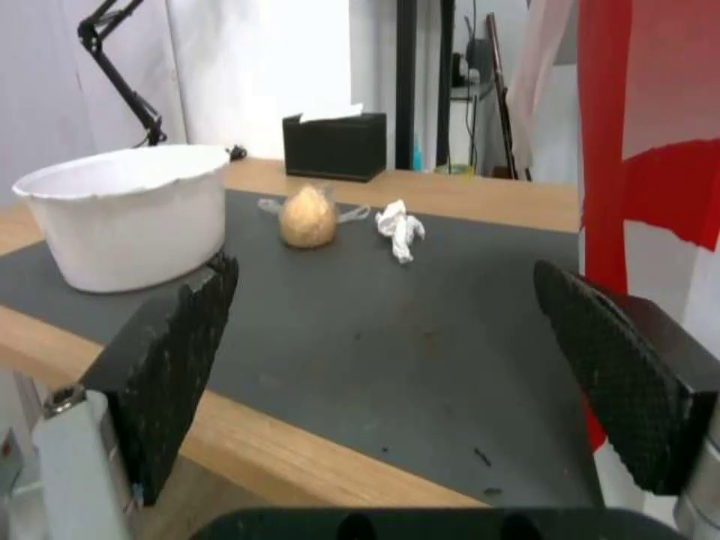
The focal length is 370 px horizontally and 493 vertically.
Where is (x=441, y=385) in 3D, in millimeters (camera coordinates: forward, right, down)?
(295, 64, 71)

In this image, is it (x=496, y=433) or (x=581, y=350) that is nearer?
(x=581, y=350)

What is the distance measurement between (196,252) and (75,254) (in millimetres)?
121

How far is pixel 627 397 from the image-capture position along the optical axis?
85 mm

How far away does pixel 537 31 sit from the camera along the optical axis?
0.23 metres

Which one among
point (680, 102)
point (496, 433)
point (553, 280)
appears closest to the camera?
point (553, 280)

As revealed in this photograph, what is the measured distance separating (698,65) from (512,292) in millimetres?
276

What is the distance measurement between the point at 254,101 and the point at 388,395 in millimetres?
889

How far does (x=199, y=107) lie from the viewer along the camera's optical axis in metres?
1.09

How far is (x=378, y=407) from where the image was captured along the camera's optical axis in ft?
0.92

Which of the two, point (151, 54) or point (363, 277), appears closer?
point (363, 277)

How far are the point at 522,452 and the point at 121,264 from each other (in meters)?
0.41

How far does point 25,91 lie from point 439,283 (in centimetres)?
125.7

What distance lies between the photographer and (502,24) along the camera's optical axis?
8.425ft

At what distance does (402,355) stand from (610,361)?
243 millimetres

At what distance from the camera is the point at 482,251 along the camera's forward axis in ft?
1.60

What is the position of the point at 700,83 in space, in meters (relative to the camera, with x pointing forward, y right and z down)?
(0.145, 0.135, -0.055)

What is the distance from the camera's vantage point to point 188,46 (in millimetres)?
1036

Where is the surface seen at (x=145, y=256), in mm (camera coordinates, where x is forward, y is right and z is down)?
(402, -239, -11)

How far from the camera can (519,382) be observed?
294 millimetres

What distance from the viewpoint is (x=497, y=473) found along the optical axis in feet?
0.76

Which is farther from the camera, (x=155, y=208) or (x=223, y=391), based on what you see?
(x=155, y=208)

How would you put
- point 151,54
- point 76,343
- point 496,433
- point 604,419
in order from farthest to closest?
1. point 151,54
2. point 76,343
3. point 496,433
4. point 604,419
